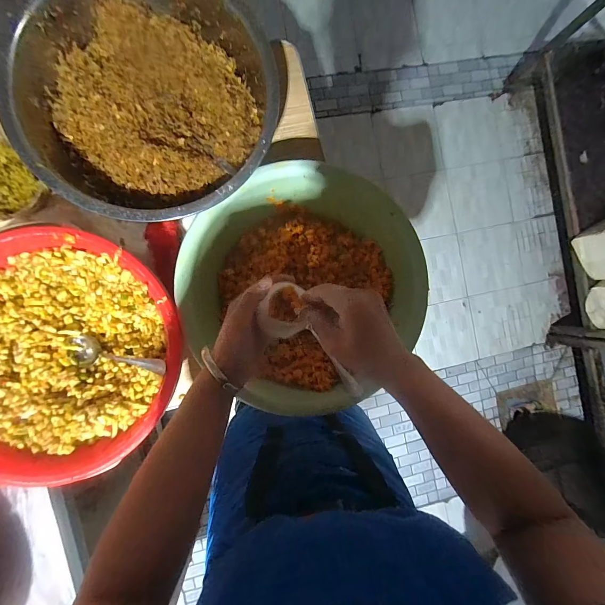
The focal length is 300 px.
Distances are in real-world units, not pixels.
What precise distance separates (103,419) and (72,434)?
46 millimetres

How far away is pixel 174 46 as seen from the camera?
45.1 cm

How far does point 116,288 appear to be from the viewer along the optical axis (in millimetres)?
442

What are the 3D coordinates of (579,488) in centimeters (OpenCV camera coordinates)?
(114.7, 76.8, 125.3)

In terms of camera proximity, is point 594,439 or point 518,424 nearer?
point 594,439

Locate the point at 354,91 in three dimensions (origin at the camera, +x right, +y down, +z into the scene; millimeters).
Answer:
(219, -889, 1278)

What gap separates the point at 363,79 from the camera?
1.269 meters

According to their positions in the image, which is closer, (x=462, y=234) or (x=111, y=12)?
(x=111, y=12)

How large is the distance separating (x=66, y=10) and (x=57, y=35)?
3.5 cm

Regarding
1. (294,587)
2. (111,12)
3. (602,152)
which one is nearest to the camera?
(294,587)

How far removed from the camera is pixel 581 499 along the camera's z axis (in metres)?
1.249

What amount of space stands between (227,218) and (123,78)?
0.844 ft

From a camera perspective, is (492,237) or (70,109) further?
(492,237)

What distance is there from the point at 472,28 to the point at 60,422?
6.428 feet

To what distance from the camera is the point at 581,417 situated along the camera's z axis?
4.602ft

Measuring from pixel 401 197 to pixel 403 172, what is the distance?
10.8 cm

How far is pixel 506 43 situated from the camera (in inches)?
54.01

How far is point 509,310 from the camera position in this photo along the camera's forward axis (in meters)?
1.391

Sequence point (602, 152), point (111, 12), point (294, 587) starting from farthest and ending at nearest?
1. point (602, 152)
2. point (111, 12)
3. point (294, 587)

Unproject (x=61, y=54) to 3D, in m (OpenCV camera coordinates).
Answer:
(-0.351, -0.362, 0.441)

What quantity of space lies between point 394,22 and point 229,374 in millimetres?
1717

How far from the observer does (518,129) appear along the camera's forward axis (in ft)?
4.575

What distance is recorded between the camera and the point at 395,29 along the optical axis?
4.358 feet
